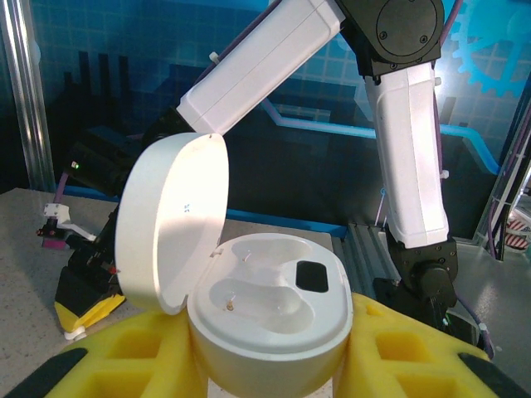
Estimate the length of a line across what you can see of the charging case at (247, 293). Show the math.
Physical size: about 5.8 cm
Edges: (131, 171), (328, 378)
Size in the image = sqrt((328 - 131)^2 + (378 - 171)^2) = 286 px
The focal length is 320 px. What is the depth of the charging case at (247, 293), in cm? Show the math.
Depth = focal length * physical size / size in the image = 320 * 5.8 / 286 = 6.5 cm
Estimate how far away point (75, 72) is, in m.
0.677
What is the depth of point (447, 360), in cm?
5.7
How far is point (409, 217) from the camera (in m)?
0.355
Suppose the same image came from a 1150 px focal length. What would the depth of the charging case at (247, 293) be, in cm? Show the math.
Depth = focal length * physical size / size in the image = 1150 * 5.8 / 286 = 23.3 cm
